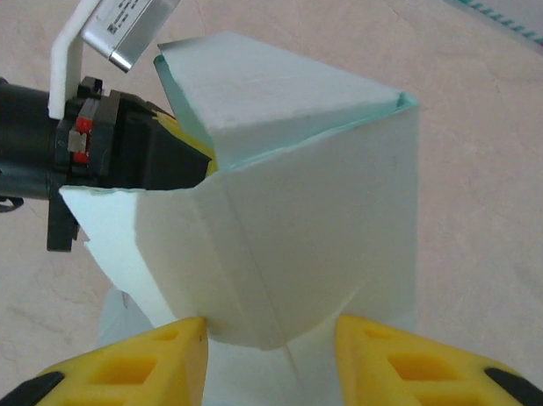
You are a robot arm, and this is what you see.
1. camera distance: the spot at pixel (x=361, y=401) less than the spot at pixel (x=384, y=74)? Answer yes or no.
Yes.
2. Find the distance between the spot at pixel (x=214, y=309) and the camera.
Around 88 mm.
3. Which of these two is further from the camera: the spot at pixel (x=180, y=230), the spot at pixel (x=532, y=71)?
The spot at pixel (x=532, y=71).
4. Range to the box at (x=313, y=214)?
Around 82 mm.
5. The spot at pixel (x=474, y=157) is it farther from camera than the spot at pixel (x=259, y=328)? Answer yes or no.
Yes.
